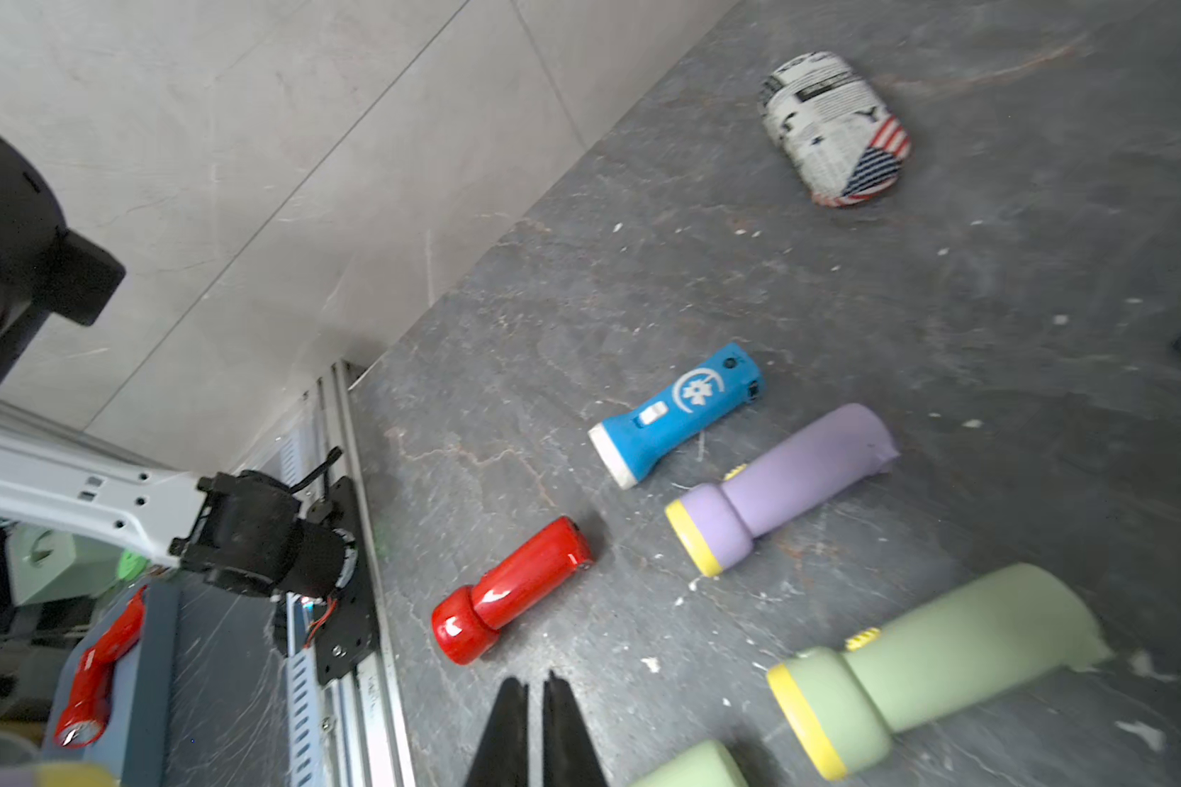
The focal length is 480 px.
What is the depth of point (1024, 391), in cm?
24.6
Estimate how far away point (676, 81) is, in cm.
53.5
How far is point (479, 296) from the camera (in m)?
0.570
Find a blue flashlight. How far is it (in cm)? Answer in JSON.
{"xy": [632, 438], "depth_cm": 32.0}
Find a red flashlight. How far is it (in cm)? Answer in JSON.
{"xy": [476, 610], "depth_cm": 34.0}
